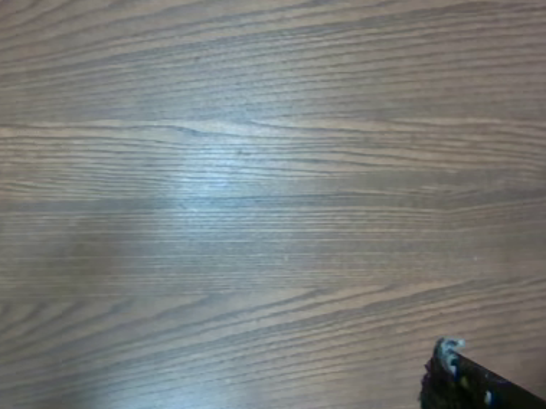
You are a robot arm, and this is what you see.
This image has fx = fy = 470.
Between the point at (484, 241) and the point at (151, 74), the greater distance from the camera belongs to the point at (484, 241).
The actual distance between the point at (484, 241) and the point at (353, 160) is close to 0.16 m.
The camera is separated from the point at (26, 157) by 0.39 m.
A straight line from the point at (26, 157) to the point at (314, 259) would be 0.28 m long.
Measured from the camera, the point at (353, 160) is 0.47 m away.
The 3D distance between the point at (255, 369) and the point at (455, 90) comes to 0.34 m.
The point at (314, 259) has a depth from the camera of 0.46 m.
